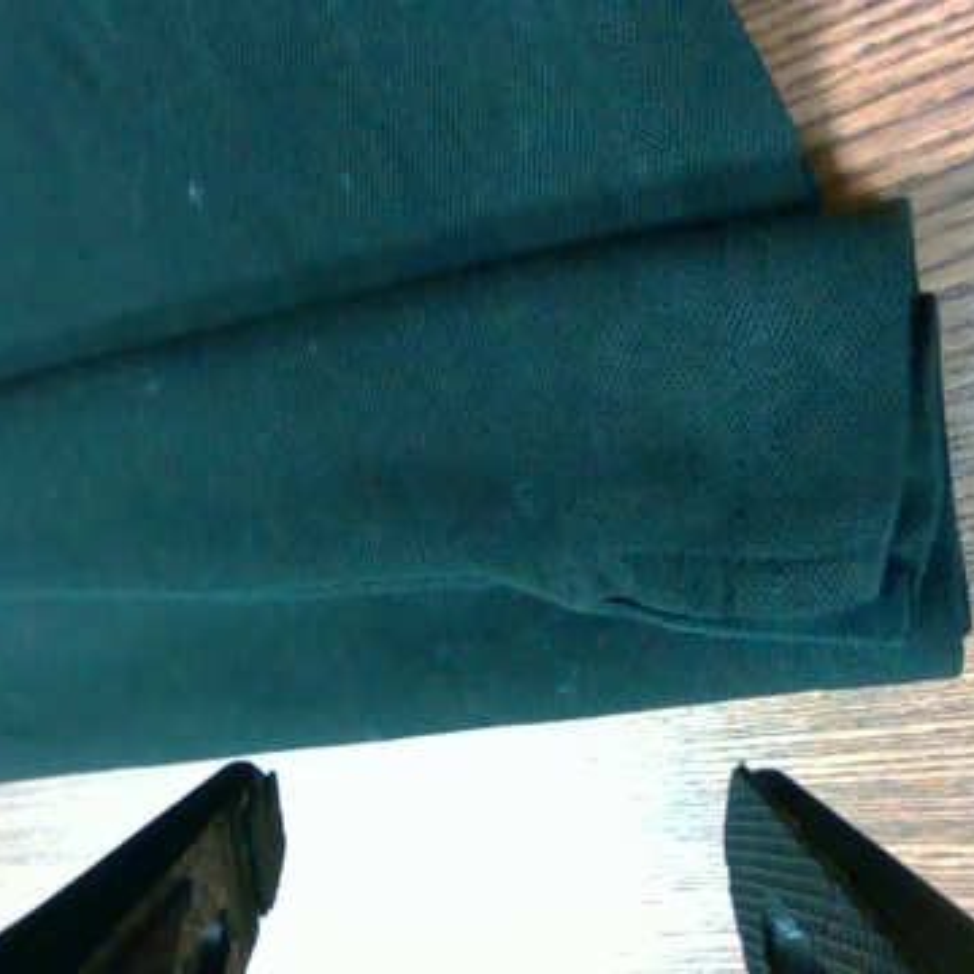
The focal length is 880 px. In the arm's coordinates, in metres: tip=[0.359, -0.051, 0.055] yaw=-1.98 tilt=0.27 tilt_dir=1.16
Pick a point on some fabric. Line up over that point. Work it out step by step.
Fabric: at (290, 366)
Going straight down, the gripper lands at: (583, 590)
Error right in the picture: about -0.054 m
Error up in the picture: about 0.028 m
Picture right, in the arm's axes = (cos(yaw), sin(yaw)) = (cos(-1.98), sin(-1.98)) = (-0.398, -0.917)
Picture up, in the arm's axes = (-sin(yaw), cos(yaw)) = (0.917, -0.398)
Move = error right * picture right + error up * picture up = -0.054 * (-0.398, -0.917) + 0.028 * (0.917, -0.398) = (0.047, 0.038) m
Target = tip + move = (0.359, -0.051) + (0.047, 0.038) = (0.406, -0.013) m
Length of the move = sqrt(0.047^2 + 0.038^2) = 0.060 m
Lined up already (within 0.02 m)? 0.060 >= 0.02, so no
